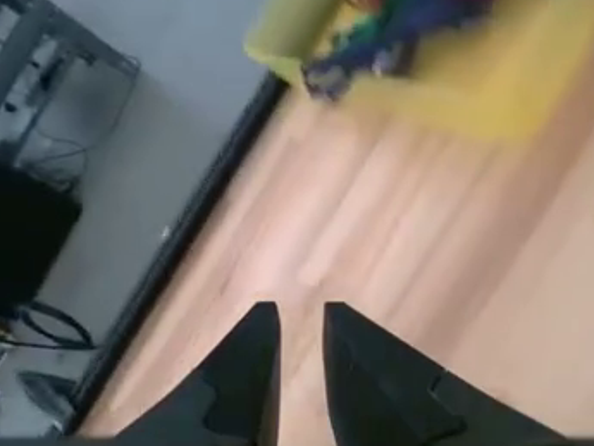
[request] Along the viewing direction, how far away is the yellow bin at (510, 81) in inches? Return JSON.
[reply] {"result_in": 12.1}
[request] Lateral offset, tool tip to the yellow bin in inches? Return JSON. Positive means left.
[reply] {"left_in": -5.2}
